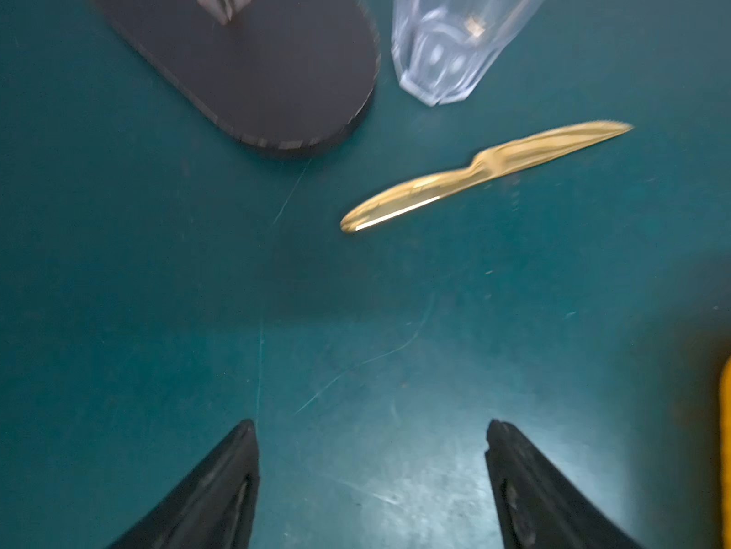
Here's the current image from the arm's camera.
1. Tell me the along-axis distance from the gripper's tips to the gold knife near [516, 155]. Measure in inches.
6.4 inches.
2. How much should the hand move up or down, in its own frame, to line up with the gold knife? Measure in inches.
2.3 inches up.
3. how far sideways is the gold knife from the tool tip
Measure in inches.
3.8 inches to the right.
